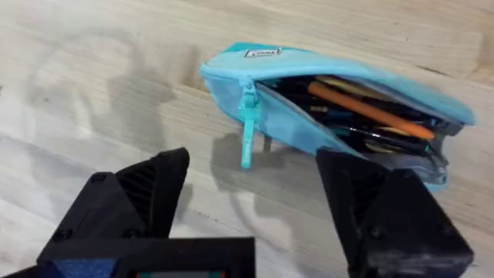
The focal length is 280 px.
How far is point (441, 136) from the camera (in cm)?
24.2
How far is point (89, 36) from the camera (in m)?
0.350
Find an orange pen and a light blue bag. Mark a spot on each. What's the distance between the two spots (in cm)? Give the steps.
Orange pen: at (370, 108), depth ≈ 24.9 cm
Light blue bag: at (271, 59), depth ≈ 24.2 cm
Difference across the image ≈ 9.8 cm
Depth difference = 24.9 - 24.2 = 0.7 cm
Total distance = sqrt(difference across the image^2 + depth difference^2) = sqrt(9.8^2 + 0.7^2) = 9.8 cm
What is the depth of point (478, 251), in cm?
28.0
